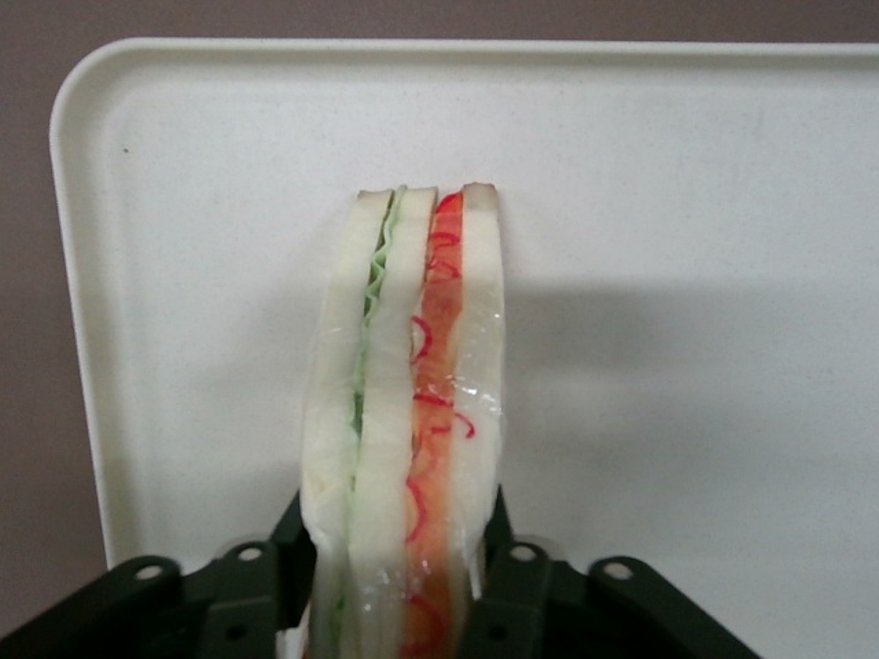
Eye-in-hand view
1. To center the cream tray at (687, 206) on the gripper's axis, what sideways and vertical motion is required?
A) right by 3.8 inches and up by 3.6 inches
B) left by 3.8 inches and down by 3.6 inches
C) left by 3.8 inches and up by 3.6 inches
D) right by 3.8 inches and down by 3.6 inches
A
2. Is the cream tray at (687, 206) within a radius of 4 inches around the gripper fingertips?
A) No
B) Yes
A
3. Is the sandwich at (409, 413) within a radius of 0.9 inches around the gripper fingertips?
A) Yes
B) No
B
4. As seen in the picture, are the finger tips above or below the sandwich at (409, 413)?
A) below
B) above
A
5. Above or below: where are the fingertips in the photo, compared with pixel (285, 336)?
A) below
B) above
A
